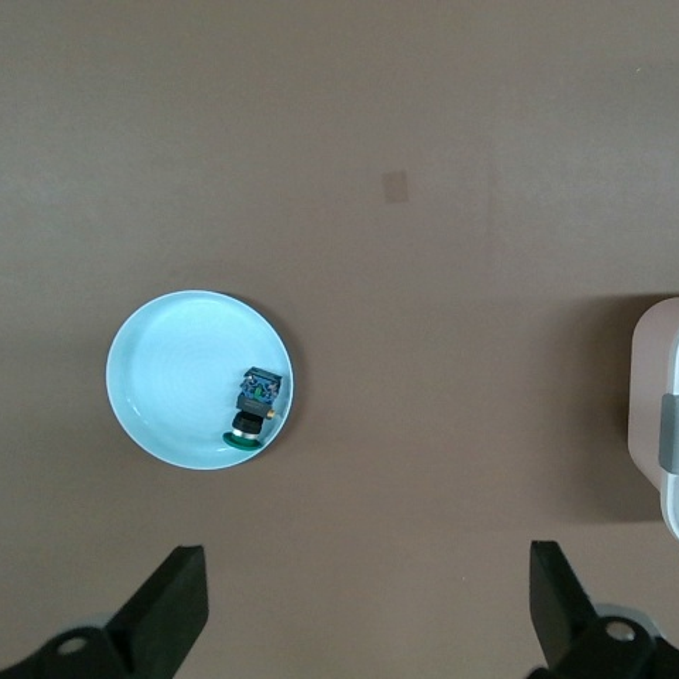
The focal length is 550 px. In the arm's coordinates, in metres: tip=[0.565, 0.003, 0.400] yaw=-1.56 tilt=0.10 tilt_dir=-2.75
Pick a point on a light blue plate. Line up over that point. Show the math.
Light blue plate: at (183, 352)
Where the gripper would land: (381, 334)
Error right in the image ≈ -0.201 m
Error up in the image ≈ -0.015 m
Image right, in the arm's axes = (cos(yaw), sin(yaw)) = (cos(-1.56), sin(-1.56)) = (0.011, -1.000)
Image up, in the arm's axes = (-sin(yaw), cos(yaw)) = (1.000, 0.011)
Move = error right * image right + error up * image up = -0.201 * (0.011, -1.000) + (-0.015) * (1.000, 0.011) = (-0.017, 0.201) m
New position = tip + move = (0.565, 0.003) + (-0.017, 0.201) = (0.548, 0.204) m
Length of the move = sqrt((-0.017)^2 + 0.201^2) = 0.202 m
Lined up already (within 0.02 m)? 0.202 >= 0.02, so no
